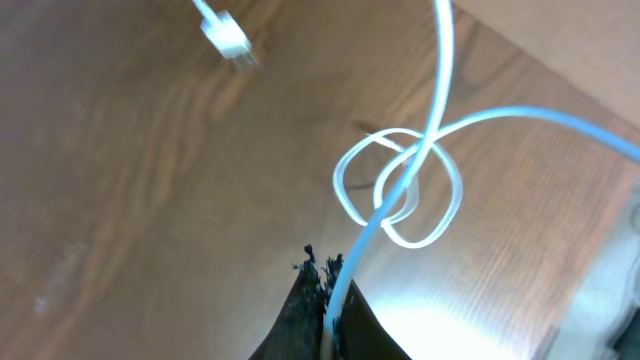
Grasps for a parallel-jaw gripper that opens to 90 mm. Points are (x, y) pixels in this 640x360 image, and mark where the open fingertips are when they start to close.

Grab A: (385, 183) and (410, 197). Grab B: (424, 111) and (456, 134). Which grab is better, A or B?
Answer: A

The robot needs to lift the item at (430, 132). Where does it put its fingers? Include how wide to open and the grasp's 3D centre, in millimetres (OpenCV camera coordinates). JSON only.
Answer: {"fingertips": [[385, 184], [408, 199]], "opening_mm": 31, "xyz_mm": [90, 15, 367]}

